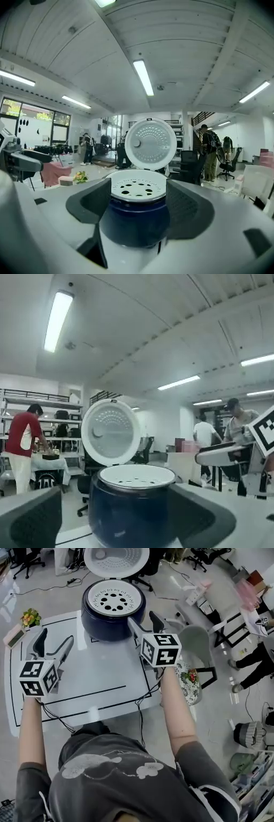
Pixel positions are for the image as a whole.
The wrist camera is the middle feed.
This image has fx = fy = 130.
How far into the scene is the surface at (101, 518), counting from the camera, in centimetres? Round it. 24 cm
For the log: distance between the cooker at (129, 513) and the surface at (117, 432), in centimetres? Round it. 32 cm
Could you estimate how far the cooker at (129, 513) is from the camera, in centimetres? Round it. 23 cm
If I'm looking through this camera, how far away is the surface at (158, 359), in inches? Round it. 118 in
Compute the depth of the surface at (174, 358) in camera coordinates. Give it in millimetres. 2944 mm
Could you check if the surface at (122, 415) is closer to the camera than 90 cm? Yes
